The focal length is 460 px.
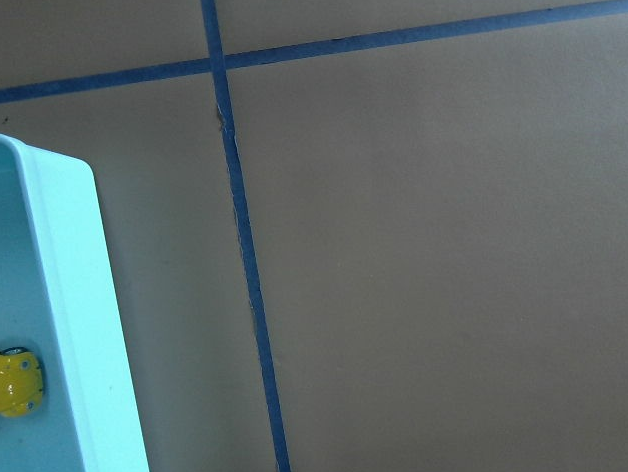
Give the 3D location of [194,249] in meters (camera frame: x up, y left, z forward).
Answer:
(-0.010, 0.092, 0.355)

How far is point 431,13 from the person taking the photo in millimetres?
339

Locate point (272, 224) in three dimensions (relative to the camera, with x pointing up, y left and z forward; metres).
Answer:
(0.009, 0.032, 0.355)

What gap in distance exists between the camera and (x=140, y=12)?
1.093 feet

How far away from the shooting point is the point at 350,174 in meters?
0.352

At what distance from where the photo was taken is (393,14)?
339 millimetres

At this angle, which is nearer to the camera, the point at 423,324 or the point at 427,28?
the point at 427,28

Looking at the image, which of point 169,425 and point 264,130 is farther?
point 169,425

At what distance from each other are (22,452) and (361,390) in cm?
27.8

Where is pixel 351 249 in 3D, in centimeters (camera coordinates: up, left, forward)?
(-1.0, -3.0, 35.9)

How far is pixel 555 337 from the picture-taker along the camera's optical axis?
373 millimetres

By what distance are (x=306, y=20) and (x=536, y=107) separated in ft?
0.608

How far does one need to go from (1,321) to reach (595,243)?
1.535ft

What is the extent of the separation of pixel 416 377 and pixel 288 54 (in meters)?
0.270

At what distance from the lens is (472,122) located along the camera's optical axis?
0.350 meters

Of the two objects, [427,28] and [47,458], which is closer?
[427,28]

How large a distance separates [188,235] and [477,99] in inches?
9.56

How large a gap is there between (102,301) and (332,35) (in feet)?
0.833

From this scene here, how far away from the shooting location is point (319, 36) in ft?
1.112

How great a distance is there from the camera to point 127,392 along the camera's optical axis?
0.353m

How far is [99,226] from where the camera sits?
0.342 meters
